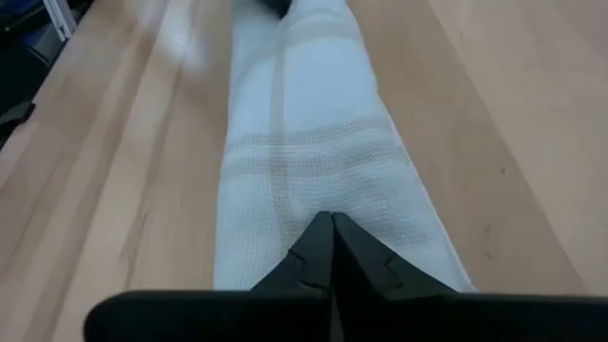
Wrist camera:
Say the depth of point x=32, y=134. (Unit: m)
0.232

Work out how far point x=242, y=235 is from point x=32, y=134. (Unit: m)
0.226

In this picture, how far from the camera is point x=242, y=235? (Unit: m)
0.114

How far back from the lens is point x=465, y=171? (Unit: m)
0.102

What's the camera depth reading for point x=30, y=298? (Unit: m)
0.154

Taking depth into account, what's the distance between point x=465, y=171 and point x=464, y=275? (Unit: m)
0.033

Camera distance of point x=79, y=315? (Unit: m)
0.137

